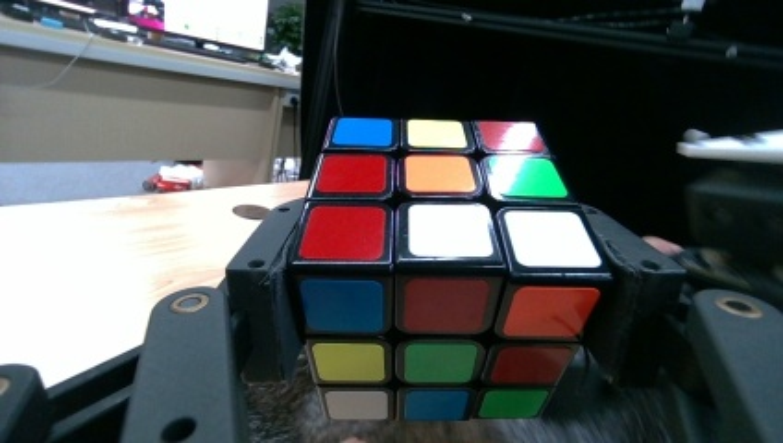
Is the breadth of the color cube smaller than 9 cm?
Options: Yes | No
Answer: Yes
